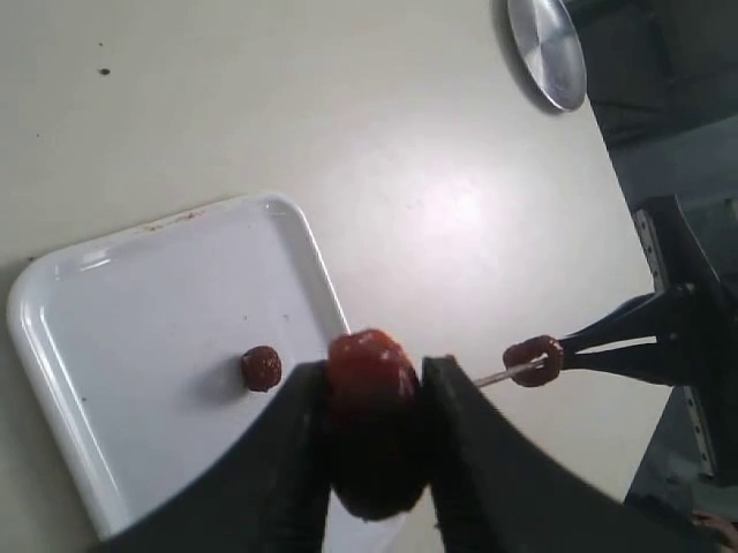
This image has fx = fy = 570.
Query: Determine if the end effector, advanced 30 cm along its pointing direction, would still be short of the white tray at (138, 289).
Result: nope
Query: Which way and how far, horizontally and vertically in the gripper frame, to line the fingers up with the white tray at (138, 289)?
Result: 13.0 cm left, 6.2 cm down
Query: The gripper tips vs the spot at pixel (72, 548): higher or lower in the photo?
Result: higher
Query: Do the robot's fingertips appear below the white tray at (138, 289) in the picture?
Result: yep
